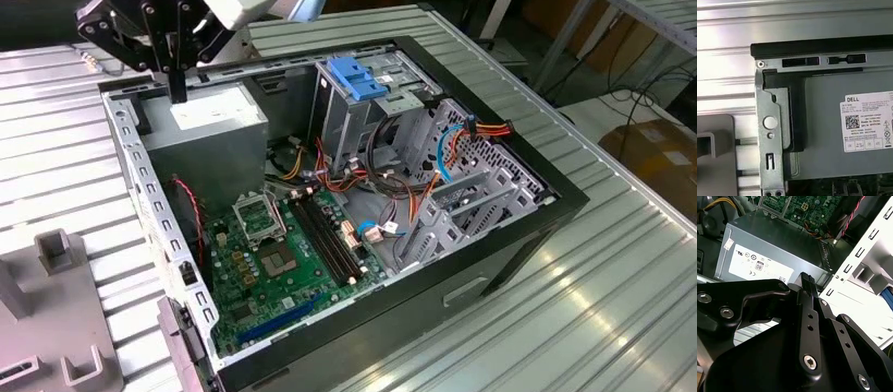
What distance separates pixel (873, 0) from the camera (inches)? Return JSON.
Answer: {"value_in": 14.4}
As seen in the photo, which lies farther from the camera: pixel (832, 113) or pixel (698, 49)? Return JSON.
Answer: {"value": "pixel (698, 49)"}
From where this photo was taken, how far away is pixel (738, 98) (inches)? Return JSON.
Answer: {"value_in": 15.0}
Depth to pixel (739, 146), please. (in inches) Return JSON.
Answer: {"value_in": 15.0}
